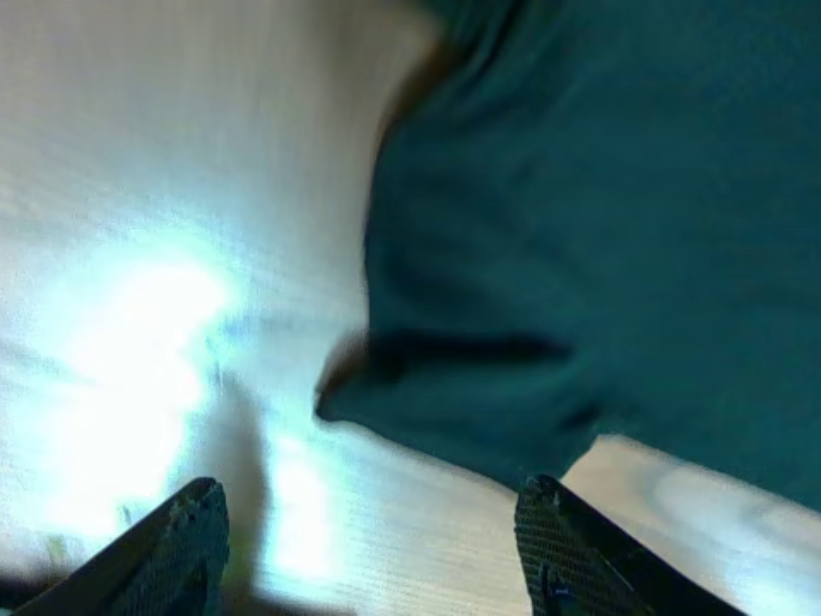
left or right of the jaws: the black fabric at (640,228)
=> Going by the photo, right.
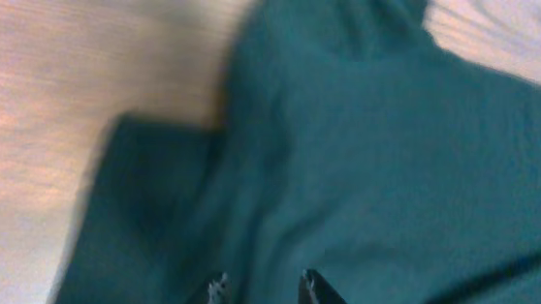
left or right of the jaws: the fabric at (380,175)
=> Going by the photo, right.
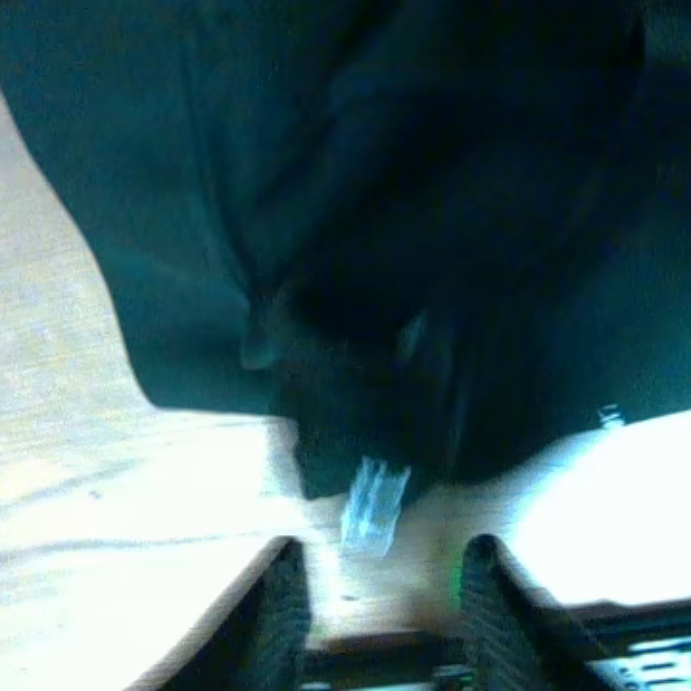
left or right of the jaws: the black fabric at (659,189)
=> Going by the photo, right.
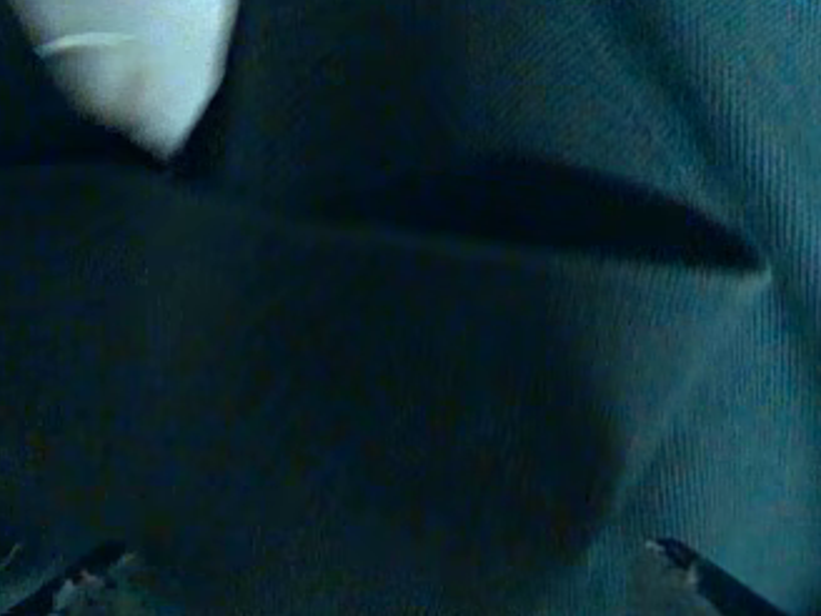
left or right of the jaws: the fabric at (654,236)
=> Going by the photo, right.
